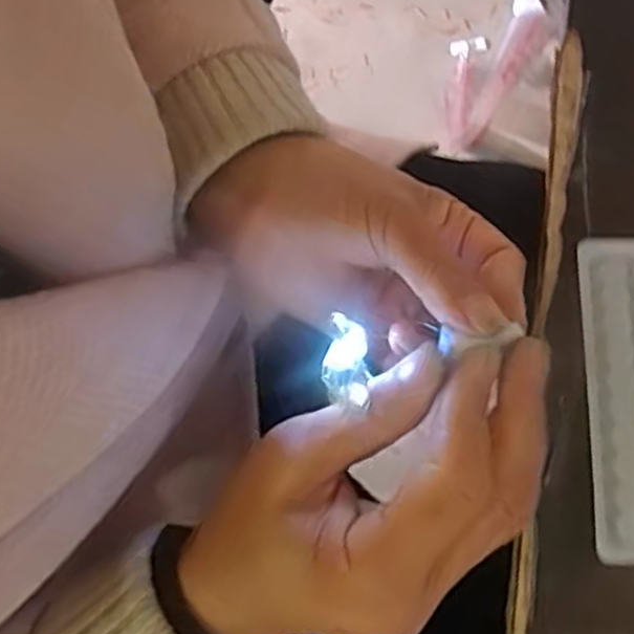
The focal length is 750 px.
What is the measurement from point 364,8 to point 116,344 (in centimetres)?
105.8

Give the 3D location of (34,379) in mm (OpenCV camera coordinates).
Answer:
(-77, 15, 230)

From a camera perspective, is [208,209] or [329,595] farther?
[208,209]

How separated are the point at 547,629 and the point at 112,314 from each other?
8.00 inches

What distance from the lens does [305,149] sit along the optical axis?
286 millimetres

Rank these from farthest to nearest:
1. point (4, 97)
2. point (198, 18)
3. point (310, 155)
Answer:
point (198, 18)
point (310, 155)
point (4, 97)

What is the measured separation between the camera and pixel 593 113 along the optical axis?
0.340 m

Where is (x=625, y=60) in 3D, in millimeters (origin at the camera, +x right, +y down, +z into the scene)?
(152, -127, 340)

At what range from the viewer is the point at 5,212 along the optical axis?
23.6cm

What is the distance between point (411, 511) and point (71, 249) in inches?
5.37

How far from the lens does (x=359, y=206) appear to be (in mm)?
273

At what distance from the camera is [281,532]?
248mm

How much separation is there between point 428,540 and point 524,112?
23.55 inches

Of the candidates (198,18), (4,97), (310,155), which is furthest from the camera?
(198,18)

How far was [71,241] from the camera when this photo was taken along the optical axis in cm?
25.7

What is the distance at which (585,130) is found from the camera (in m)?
0.335

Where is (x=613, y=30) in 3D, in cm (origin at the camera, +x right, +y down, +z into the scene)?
(14.9, -14.4, 34.4)

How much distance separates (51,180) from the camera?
242 millimetres

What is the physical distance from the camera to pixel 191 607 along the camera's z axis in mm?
274

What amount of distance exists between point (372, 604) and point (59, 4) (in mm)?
205

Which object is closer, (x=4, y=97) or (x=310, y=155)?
(x=4, y=97)

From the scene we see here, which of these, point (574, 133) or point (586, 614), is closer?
point (586, 614)

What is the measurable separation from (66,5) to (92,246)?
7.8 centimetres
